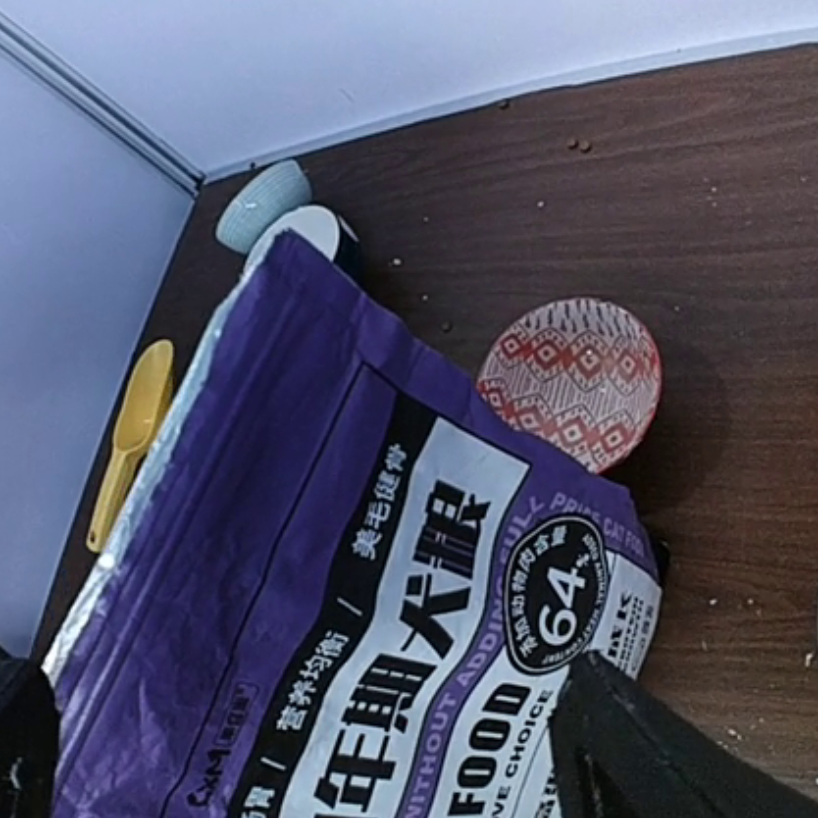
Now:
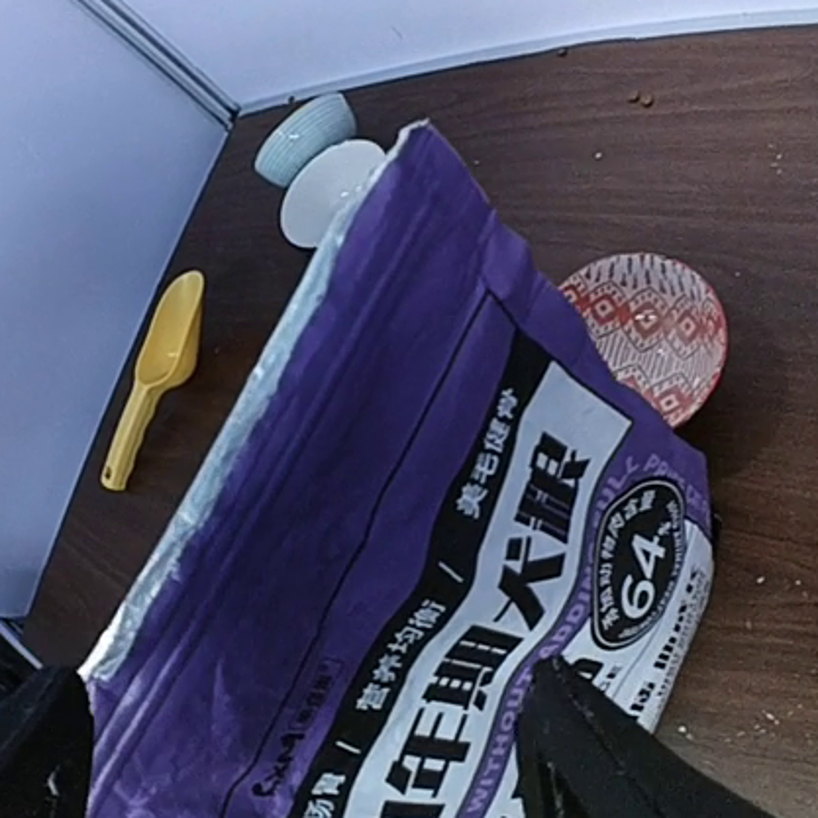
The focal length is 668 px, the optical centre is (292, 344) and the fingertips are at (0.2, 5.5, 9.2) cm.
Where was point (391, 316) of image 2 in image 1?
[270, 392]
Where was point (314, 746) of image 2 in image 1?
[241, 761]
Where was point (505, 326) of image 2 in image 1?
[385, 391]
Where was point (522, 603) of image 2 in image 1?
[428, 633]
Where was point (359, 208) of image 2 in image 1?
[233, 306]
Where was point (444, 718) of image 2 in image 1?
[366, 739]
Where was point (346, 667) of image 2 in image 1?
[261, 691]
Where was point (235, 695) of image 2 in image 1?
[158, 712]
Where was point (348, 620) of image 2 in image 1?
[257, 649]
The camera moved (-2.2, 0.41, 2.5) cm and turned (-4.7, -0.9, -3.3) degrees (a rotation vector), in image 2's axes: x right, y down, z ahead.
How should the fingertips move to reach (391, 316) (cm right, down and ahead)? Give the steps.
Same point in image 1: (270, 392)
Lens distortion: small
Without the rotation = (270, 392) rotated by (4.7, 0.9, 3.3) degrees = (279, 336)
Disparity in x = 279 − 391 = -112 px
Pixels from centre = 279 − 292 = -13 px
Depth = (focal length × move right − pixels from centre × move ahead) / disparity = (668 × (-2.2) − (-13) × 2.5) / (-112) = (-1469.6 − (-32.5)) / (-112) = -1437.1 / (-112) = 12.8 cm
Right of the camera = (x − centre x) × depth / focal length = (391 − 292) × 12.8 / 668 = 1.9 cm
Down from the camera = (y − centre y) × depth / focal length = (316 − 344) × 12.8 / 668 = -0.5 cm
From the fingertips = (right, down, depth) − fingertips = (1.9, -0.5, 12.8) − (0.2, 5.5, 9.2) = (1.7, -6.0, 3.6) cm
Is that point where the fingertips would close? no
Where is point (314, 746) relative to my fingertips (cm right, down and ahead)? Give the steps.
Same point in image 1: (241, 761)
Lens distortion: too large to triangulate
Depth ≈ 13.4 cm
Right of the camera ≈ 0.5 cm
Down from the camera ≈ 9.2 cm
From the fingertips = (right, down, depth) − fingertips = (0.5, 9.2, 13.4) − (0.2, 5.5, 9.2) = (0.3, 3.7, 4.2) cm
Is that point where the fingertips would close? no
